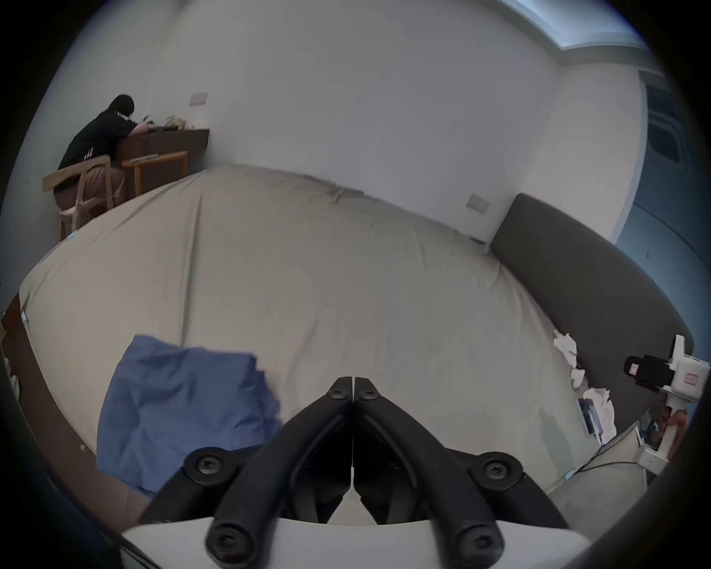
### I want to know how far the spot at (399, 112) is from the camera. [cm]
97.0 cm

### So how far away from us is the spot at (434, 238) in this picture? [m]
0.999 m

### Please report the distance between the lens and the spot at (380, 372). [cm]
31.9 cm

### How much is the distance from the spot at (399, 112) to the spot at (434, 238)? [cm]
81.9 cm

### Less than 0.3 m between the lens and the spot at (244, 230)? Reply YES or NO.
NO

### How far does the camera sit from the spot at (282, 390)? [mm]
249 mm

